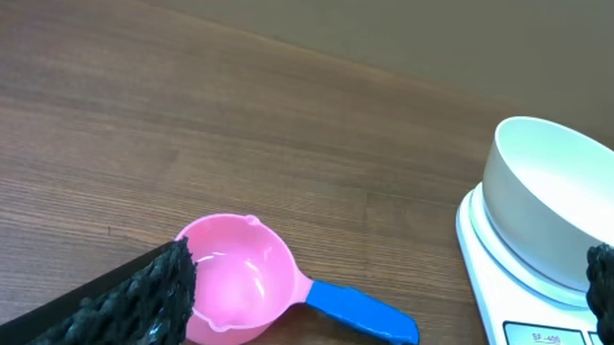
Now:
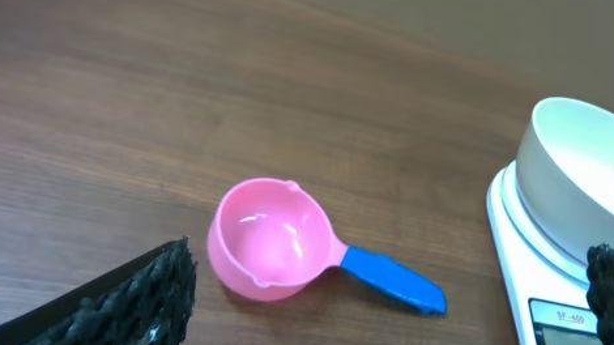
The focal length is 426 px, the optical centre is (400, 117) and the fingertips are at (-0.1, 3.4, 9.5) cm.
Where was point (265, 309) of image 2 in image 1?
out of view
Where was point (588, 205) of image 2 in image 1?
[556, 222]
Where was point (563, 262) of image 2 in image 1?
[536, 281]
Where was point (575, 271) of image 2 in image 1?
[549, 290]
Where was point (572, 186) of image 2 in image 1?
[539, 203]
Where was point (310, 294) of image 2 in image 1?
[273, 335]
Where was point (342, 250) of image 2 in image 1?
[307, 285]
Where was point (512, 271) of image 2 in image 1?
[485, 294]
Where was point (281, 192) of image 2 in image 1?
[241, 228]
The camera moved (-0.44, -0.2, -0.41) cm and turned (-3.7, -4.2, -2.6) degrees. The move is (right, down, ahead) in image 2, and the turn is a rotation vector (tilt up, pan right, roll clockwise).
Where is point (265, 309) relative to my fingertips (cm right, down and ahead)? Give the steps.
In image 1: out of view, so can't triangulate
Depth ≈ 25.0 cm
Right of the camera ≈ -8.0 cm
Down from the camera ≈ 11.4 cm
Offset = (right, down, depth) - fingertips = (-8.0, 11.4, 25.0) - (-0.1, 3.4, 9.5) = (-7.9, 8.0, 15.5) cm
Is that point where the fingertips would close? no
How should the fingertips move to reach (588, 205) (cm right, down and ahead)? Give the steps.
In image 1: (556, 222)
Lens distortion: small
With the camera's turn undone = (556, 222) rotated by (3.7, 4.2, 2.6) degrees = (585, 204)
Parallax in x = 585 - 588 = -3 px, too small to triangulate
Depth ≈ 27.9 cm
Right of the camera = (x - centre x) · depth / focal length = (588 - 400) · 27.9 / 426 = 12.3 cm
Down from the camera = (y - centre y) · depth / focal length = (205 - 117) · 27.9 / 426 = 5.8 cm
Offset = (right, down, depth) - fingertips = (12.3, 5.8, 27.9) - (-0.1, 3.4, 9.5) = (12.4, 2.4, 18.4) cm
Is that point where the fingertips would close? no
